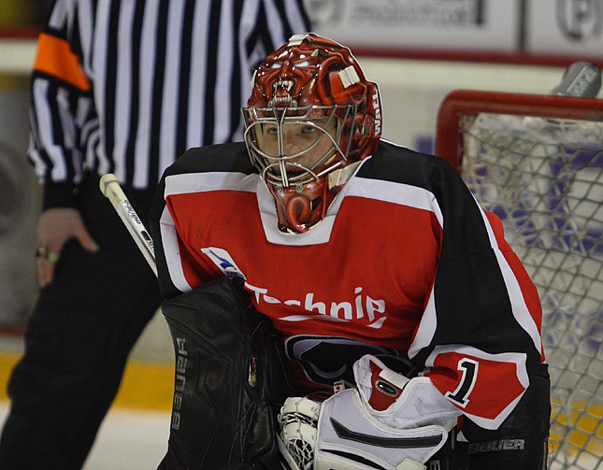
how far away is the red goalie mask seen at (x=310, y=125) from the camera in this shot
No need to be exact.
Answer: ~7 ft
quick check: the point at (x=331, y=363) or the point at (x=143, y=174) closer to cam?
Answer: the point at (x=331, y=363)
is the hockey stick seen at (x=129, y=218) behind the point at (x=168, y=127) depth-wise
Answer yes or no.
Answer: no
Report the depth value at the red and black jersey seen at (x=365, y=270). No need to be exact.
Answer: ~7 ft
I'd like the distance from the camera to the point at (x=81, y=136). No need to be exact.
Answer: ~10 ft
